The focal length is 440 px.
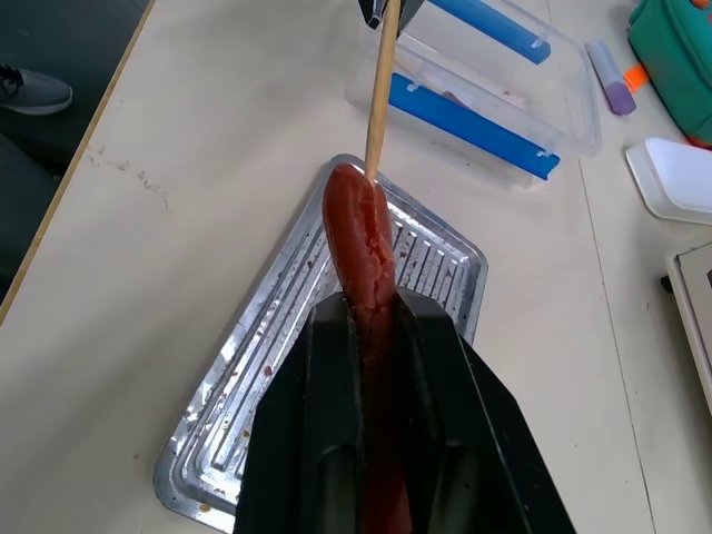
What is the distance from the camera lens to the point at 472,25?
16.28 inches

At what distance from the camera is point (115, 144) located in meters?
0.24

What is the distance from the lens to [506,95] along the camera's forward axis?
0.45 meters

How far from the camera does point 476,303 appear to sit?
300 mm

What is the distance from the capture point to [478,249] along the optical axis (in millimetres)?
325

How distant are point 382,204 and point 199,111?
21.6 cm

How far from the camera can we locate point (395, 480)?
0.244 ft

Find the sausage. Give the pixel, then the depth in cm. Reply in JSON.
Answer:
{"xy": [363, 245], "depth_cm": 9.4}

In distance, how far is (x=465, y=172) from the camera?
14.59 inches

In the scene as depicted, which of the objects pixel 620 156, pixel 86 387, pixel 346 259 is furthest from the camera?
pixel 620 156

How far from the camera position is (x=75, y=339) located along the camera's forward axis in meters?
0.20

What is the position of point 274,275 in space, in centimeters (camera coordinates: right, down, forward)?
(-4.1, 0.4, 23.9)

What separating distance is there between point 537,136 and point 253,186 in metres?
0.23

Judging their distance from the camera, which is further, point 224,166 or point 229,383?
point 224,166

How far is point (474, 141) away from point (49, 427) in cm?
33.6

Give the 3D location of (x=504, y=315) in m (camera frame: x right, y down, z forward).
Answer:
(0.113, 0.035, 0.322)

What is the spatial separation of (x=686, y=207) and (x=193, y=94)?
1.602ft

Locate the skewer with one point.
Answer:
(378, 88)

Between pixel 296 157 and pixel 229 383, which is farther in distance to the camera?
pixel 296 157
